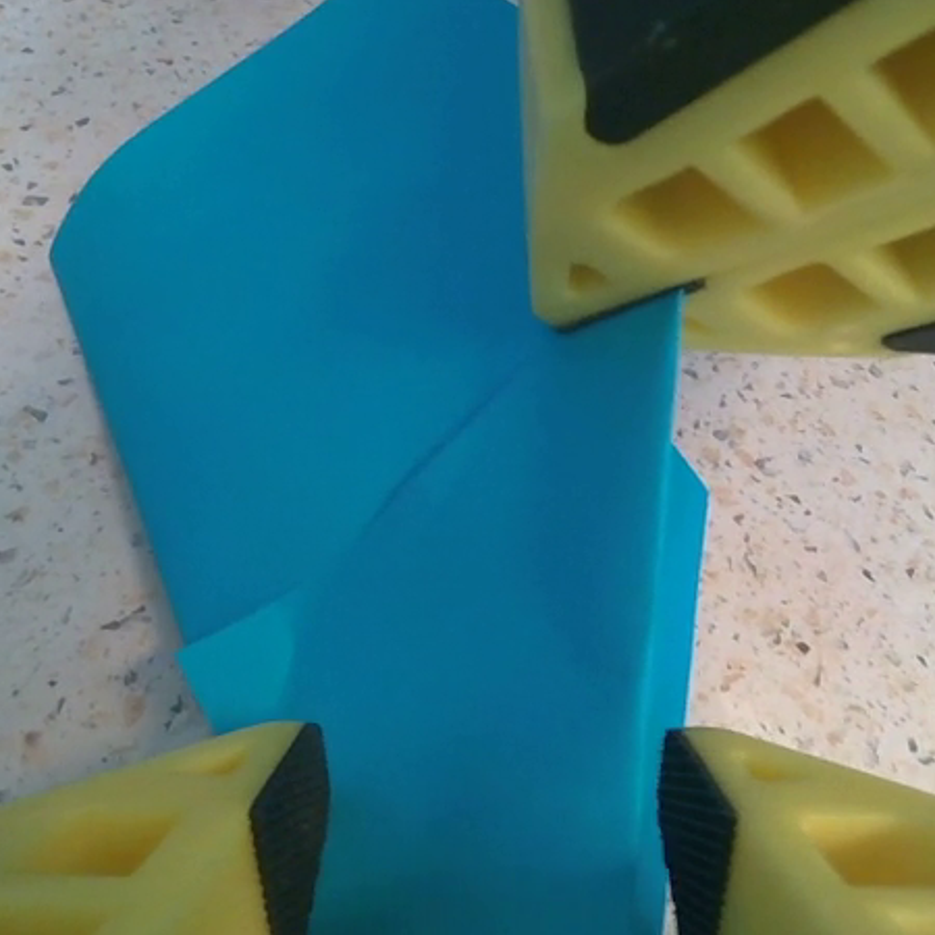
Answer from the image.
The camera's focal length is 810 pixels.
Prompt: Tell me how to nudge the arm so it's aiming right at the blue paper sheet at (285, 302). In inches, please.
Response: Left 1.4 in, up 1.5 in.

Prompt: If the end effector travels 1 in straight along where it's pointed, does it stop short of the blue paper sheet? (Y/N)
Response: Y.

